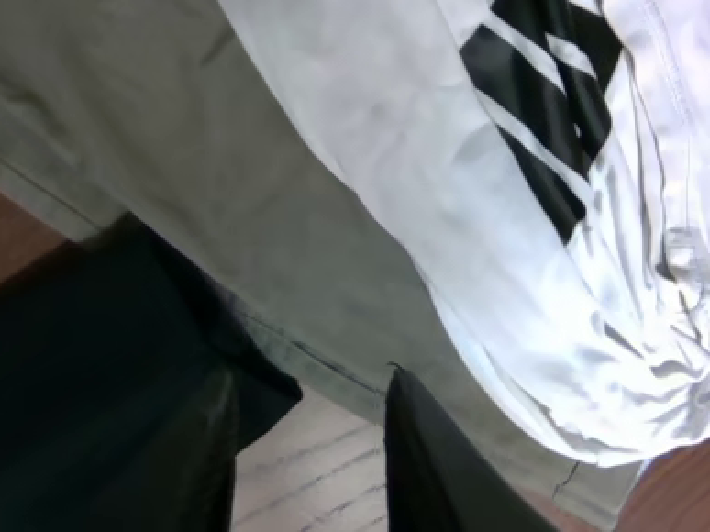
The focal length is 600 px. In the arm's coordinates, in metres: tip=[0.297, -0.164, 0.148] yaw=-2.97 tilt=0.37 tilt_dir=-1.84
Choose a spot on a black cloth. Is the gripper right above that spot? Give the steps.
Black cloth: at (63, 415)
Going straight down, the gripper lands at: (253, 252)
Error right in the image ~ -0.079 m
Error up in the image ~ -0.069 m
Image right, in the arm's axes = (cos(yaw), sin(yaw)) = (cos(-2.97), sin(-2.97)) = (-0.985, -0.171)
Image up, in the arm's axes = (-sin(yaw), cos(yaw)) = (0.171, -0.985)
Move = error right * image right + error up * image up = -0.079 * (-0.985, -0.171) + (-0.069) * (0.171, -0.985) = (0.066, 0.081) m
Goal = tip + move = (0.297, -0.164) + (0.066, 0.081) = (0.363, -0.083) m
Length of the move = sqrt(0.066**2 + 0.081**2) = 0.104 m
Lined up (within 0.02 m)? 0.104 >= 0.02, so no
